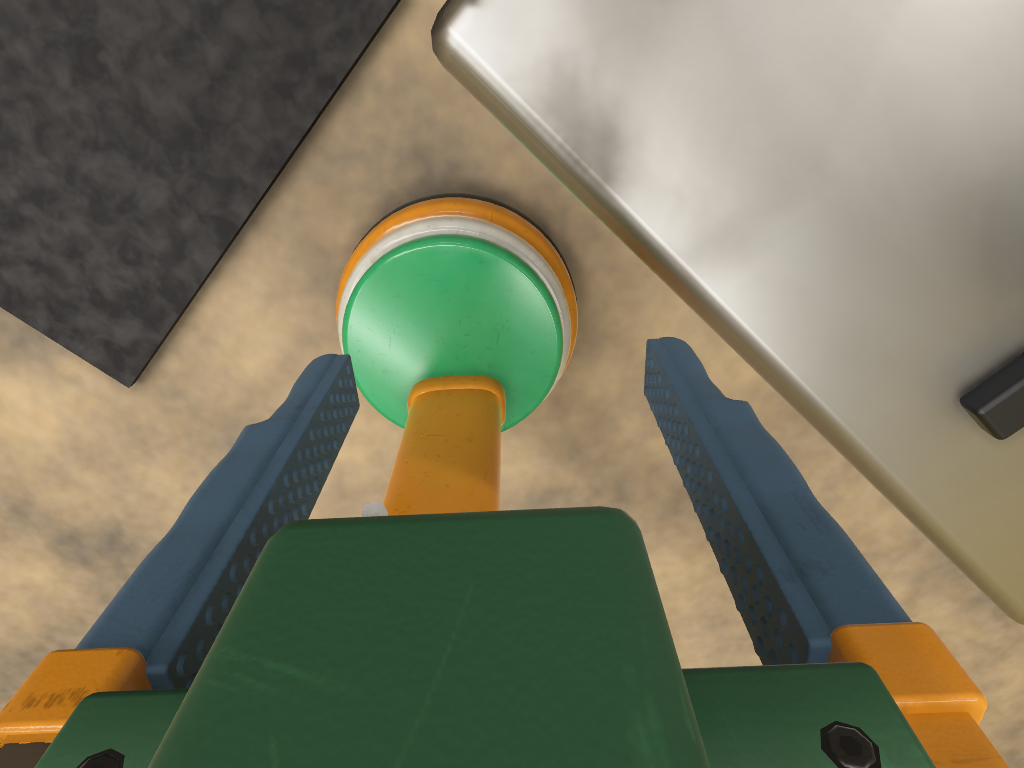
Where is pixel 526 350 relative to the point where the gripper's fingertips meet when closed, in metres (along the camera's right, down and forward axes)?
(0.026, -0.050, 0.782)

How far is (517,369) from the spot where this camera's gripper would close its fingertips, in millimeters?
797

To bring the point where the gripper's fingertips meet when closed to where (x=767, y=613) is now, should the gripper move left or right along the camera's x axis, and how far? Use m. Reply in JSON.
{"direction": "right", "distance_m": 0.040}

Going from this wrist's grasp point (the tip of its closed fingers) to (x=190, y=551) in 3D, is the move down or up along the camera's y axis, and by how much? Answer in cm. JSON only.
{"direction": "down", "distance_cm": 2.9}

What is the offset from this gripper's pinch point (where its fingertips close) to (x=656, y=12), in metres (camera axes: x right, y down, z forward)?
(0.065, -0.154, 0.085)

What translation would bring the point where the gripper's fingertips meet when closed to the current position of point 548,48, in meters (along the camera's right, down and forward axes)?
(0.019, -0.142, 0.091)

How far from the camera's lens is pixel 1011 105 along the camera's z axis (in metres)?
0.271

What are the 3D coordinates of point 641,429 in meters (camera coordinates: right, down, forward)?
(0.270, 0.095, 1.251)

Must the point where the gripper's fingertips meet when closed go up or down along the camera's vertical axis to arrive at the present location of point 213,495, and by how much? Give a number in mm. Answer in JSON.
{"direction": "down", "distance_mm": 23}

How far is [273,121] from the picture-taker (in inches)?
37.61

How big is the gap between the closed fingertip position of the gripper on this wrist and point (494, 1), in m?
0.178

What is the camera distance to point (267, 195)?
1033mm

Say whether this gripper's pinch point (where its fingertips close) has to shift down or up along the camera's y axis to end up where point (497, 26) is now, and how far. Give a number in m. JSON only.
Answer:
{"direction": "up", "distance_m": 0.149}

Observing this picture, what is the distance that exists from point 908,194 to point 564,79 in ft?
0.573

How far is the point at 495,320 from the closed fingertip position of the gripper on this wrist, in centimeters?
76.5

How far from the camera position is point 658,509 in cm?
134.6

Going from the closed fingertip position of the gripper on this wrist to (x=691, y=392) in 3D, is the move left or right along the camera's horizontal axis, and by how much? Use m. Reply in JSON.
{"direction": "right", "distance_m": 0.044}

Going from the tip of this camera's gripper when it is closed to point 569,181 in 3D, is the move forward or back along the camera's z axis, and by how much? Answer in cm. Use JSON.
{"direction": "forward", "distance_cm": 12.2}

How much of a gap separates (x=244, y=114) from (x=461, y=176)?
0.353 meters

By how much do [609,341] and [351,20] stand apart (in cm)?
68.3
